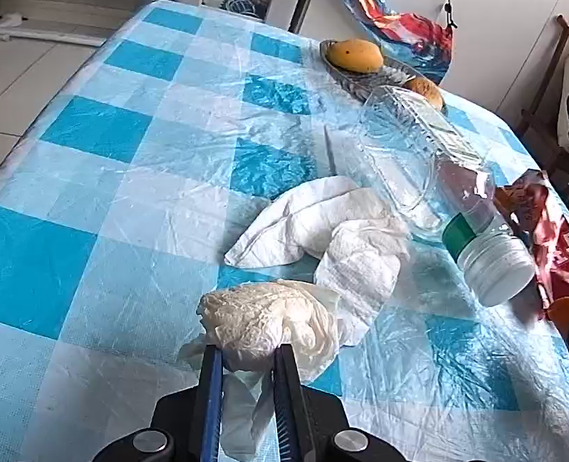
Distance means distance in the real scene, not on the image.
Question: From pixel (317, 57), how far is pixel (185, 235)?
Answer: 12.5 in

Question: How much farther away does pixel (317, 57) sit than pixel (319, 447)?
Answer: 14.1 in

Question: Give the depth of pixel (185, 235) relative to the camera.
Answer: 7.6 in

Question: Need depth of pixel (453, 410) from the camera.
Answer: 6.8 in

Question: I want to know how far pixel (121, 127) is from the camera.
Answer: 9.3 in

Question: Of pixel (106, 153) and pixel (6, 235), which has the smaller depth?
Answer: Pixel (6, 235)

